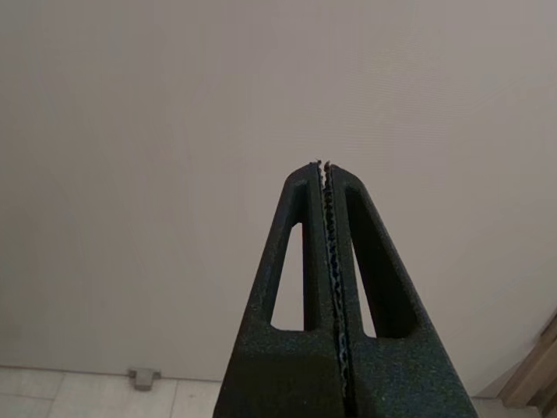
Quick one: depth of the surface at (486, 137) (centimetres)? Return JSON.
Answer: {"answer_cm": 53.8}
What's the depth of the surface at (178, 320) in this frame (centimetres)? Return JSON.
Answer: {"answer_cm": 76.1}
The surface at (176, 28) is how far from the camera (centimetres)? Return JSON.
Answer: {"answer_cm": 46.7}
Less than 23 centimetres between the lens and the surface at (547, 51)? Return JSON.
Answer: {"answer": false}
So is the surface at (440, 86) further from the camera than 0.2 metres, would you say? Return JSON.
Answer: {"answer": true}
